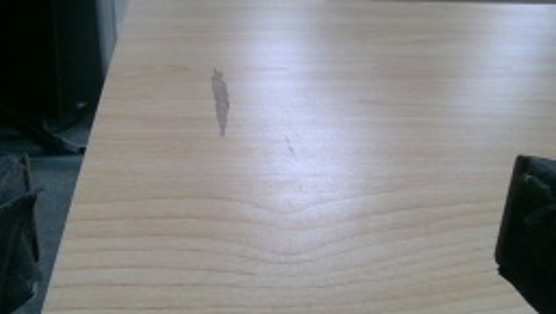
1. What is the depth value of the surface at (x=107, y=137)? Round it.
24 cm
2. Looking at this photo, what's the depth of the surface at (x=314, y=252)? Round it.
19 cm
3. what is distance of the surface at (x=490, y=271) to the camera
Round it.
19 cm
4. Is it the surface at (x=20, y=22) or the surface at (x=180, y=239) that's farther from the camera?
The surface at (x=20, y=22)
